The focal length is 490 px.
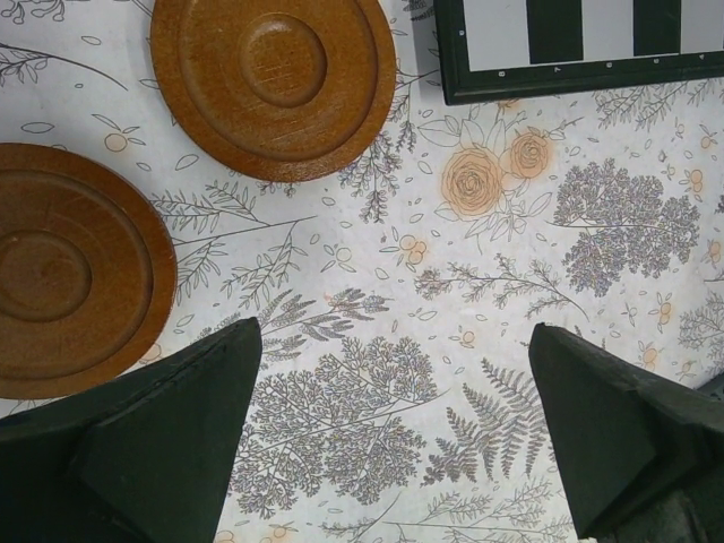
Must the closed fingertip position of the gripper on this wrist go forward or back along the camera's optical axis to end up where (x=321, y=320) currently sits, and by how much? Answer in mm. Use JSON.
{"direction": "forward", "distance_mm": 117}

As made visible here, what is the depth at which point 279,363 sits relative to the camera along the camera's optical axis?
0.864 ft

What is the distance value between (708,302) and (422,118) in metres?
0.271

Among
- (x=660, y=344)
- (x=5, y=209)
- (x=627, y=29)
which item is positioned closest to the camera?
(x=5, y=209)

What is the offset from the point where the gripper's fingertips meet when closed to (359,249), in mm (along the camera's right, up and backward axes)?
(-12, 32, -115)

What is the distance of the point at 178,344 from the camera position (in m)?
0.248

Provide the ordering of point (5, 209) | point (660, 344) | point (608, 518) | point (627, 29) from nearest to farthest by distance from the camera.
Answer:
point (608, 518) < point (5, 209) < point (627, 29) < point (660, 344)

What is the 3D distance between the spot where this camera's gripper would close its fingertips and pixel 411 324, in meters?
0.134

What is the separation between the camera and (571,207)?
0.976 feet

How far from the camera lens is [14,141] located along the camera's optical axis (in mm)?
215

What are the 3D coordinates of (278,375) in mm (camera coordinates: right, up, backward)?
(-44, -55, -264)

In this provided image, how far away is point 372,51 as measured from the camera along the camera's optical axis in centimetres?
23.7

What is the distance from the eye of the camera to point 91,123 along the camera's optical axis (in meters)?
0.221

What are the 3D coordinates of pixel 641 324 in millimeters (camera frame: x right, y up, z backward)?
(202, -38, -333)

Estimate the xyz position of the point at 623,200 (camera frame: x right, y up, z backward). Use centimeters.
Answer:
(17.4, 4.7, -30.8)

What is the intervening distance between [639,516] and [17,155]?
0.243 meters

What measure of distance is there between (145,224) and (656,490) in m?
0.215

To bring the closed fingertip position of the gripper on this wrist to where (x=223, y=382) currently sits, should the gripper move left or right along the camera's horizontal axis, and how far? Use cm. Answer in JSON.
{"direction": "left", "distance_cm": 4.4}

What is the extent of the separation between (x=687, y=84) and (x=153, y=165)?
33.0cm

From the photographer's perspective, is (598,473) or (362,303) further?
(362,303)

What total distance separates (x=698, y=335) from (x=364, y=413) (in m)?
0.269

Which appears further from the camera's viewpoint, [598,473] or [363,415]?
[363,415]

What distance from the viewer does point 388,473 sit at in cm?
29.5

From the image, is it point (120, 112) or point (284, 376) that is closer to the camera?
point (120, 112)

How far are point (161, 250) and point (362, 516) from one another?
196 mm

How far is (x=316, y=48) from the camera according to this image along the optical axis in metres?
0.232

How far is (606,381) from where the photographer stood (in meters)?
0.095
